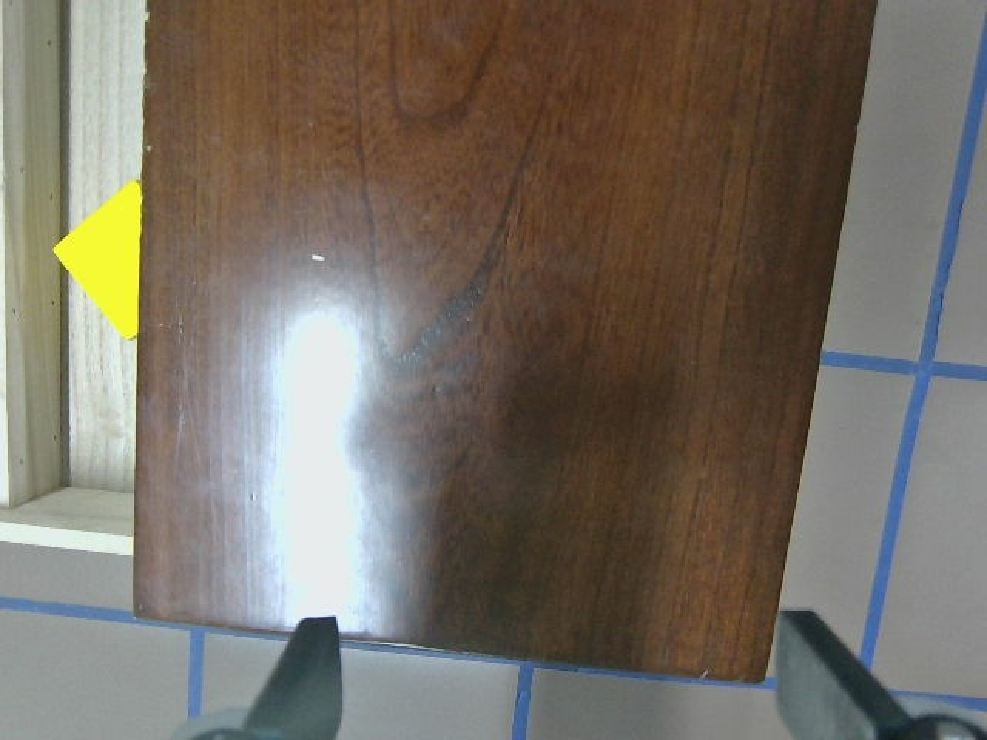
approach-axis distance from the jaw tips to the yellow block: 15.5 centimeters
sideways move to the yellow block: 18.2 centimeters to the left
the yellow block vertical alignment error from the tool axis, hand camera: 9.4 centimeters up
